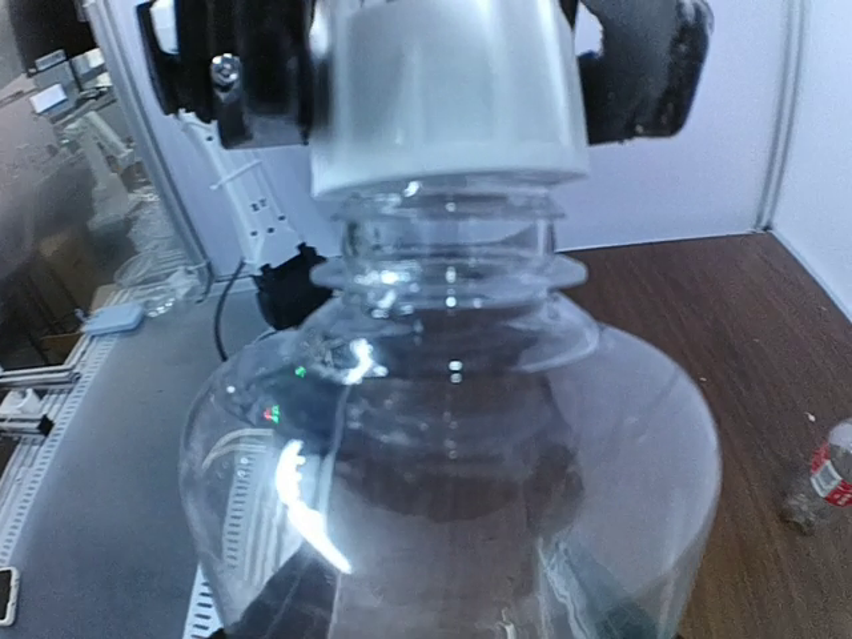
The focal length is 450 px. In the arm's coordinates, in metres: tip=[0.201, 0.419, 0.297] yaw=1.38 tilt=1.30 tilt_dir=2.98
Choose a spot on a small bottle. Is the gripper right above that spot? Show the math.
Small bottle: pixel (808, 499)
Spot straight below the gripper: below the image
Error right in the image ≈ 0.325 m
Error up in the image ≈ 0.086 m
Image right, in the arm's axes = (cos(yaw), sin(yaw)) = (cos(1.38), sin(1.38)) = (0.190, 0.982)
Image up, in the arm's axes = (-sin(yaw), cos(yaw)) = (-0.982, 0.190)
Move = error right × image right + error up × image up = 0.325 × (0.190, 0.982) + 0.086 × (-0.982, 0.190) = (-0.023, 0.335) m
Goal = tip + move = (0.201, 0.419) + (-0.023, 0.335) = (0.178, 0.754) m
Length of the move = √((-0.023)² + 0.335²) = 0.336 m
Lined up (within 0.02 m)? 0.336 ≥ 0.02, so no
